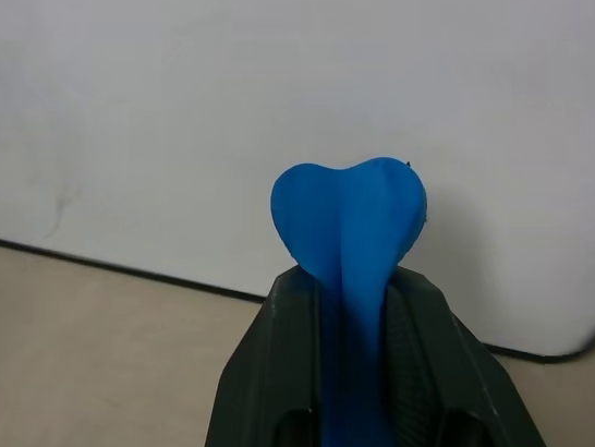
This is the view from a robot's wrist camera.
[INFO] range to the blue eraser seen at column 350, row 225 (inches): 3.4
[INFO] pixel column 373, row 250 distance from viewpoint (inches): 3.3
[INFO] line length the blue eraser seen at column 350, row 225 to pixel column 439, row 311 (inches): 1.0
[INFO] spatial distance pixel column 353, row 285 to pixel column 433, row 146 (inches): 2.0
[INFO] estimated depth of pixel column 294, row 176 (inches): 3.8
